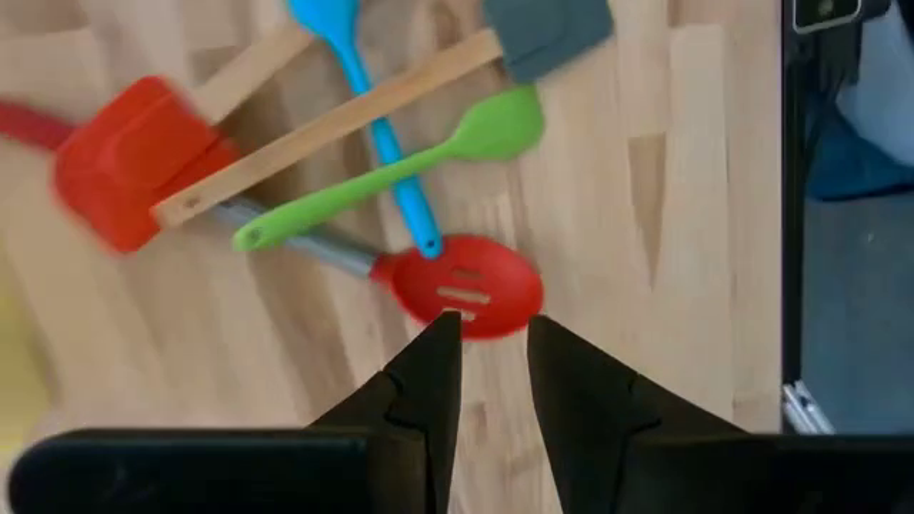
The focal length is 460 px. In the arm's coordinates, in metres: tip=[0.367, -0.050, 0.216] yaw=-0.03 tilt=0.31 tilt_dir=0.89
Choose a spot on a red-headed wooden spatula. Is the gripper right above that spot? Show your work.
Red-headed wooden spatula: at (136, 143)
Going straight down, the gripper lands at: (419, 259)
Offset right in the image ≈ -0.149 m
Offset up in the image ≈ 0.067 m
Image right, in the arm's axes = (cos(yaw), sin(yaw)) = (cos(-0.03), sin(-0.03)) = (1.000, -0.030)
Image up, in the arm's axes = (-sin(yaw), cos(yaw)) = (0.030, 1.000)
Move = offset right × image right + offset up × image up = -0.149 × (1.000, -0.030) + 0.067 × (0.030, 1.000) = (-0.147, 0.071) m
New position = tip + move = (0.367, -0.050) + (-0.147, 0.071) = (0.220, 0.021) m
Distance to move = √((-0.147)² + 0.071²) = 0.163 m
Lined up (within 0.02 m)? 0.163 ≥ 0.02, so no
